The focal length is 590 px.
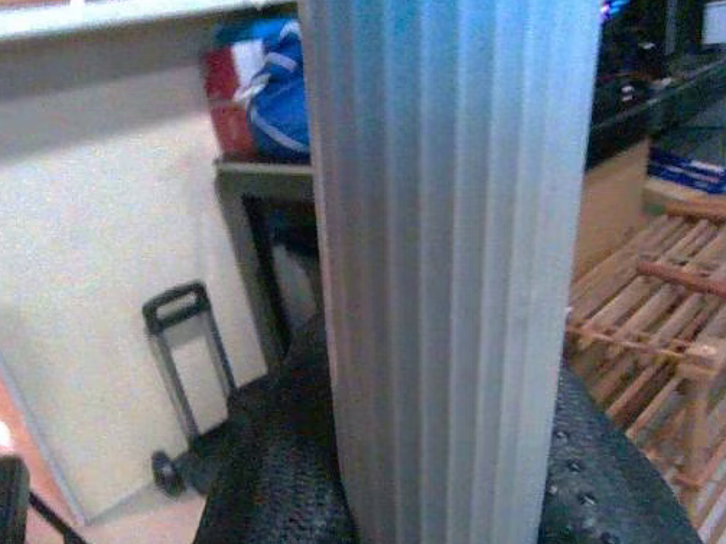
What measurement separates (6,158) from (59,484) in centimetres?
66.1

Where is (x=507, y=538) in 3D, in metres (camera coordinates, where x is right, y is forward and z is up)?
(0.015, 0.059, -0.027)

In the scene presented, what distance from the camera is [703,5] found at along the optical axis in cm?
113.7

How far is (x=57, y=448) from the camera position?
1.193m

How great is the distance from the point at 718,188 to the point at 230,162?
1013 mm

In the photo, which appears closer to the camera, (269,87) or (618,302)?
(618,302)

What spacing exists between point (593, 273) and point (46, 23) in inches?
37.18

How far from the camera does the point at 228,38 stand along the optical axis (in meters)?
1.233

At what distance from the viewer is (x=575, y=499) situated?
0.059m

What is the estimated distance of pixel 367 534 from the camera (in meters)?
0.061

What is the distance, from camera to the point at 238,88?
3.861 feet

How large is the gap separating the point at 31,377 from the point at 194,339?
1.096 ft

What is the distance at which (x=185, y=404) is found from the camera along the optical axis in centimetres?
131.3

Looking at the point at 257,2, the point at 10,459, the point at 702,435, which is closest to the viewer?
the point at 702,435

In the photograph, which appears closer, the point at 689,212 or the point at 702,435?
the point at 702,435

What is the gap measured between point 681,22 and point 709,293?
566mm

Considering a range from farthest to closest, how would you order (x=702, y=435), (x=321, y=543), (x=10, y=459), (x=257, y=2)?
1. (x=257, y=2)
2. (x=10, y=459)
3. (x=702, y=435)
4. (x=321, y=543)

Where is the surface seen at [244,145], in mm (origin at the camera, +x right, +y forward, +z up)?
(-245, 1238, 264)

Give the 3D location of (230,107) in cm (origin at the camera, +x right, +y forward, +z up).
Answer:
(-27.2, 122.2, 33.8)

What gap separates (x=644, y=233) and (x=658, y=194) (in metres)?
0.217

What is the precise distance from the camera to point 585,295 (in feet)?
2.995

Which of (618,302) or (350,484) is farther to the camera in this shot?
(618,302)

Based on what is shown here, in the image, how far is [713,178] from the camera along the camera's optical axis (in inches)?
49.08
